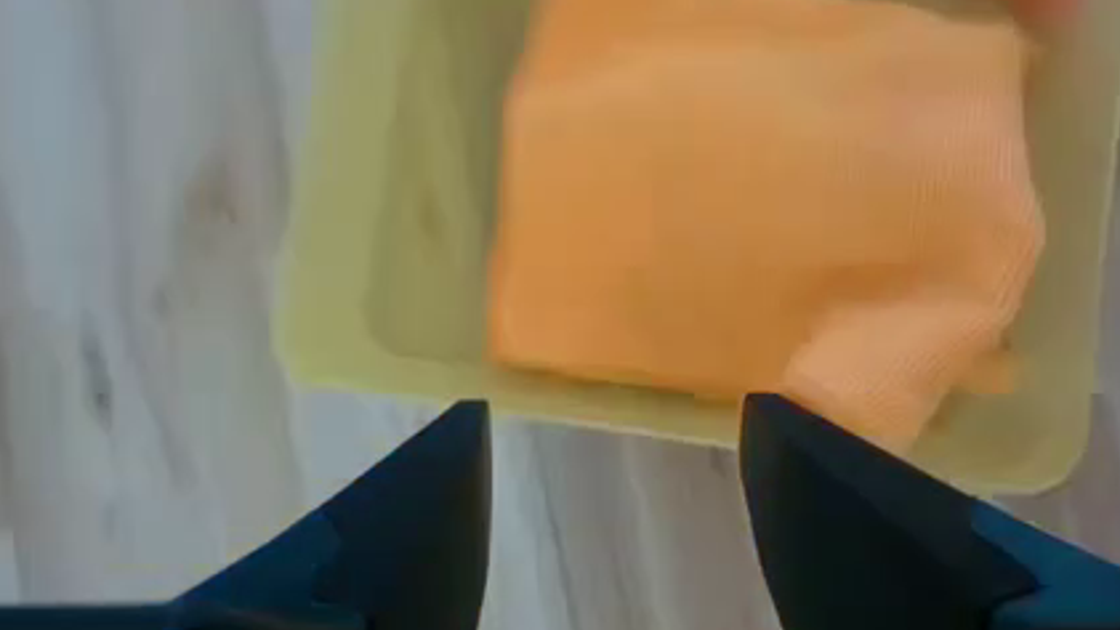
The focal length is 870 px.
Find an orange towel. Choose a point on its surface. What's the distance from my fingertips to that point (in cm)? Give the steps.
Where the fingertips would meet: at (612, 435), depth: about 11.0 cm
Orange towel: at (770, 232), depth: about 29.0 cm
Forward = object depth - fingertip depth = 29.0 - 11.0 = 18.0 cm
Right of the fingertips: about 7.0 cm
Down from the fingertips: about -3.7 cm
Distance = sqrt(forward^2 + right^2 + down^2) = sqrt(18.0^2 + 7.0^2 + (-3.7)^2) = 19.7 cm
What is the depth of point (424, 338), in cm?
34.5
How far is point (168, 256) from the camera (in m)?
0.361
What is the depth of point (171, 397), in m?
0.358
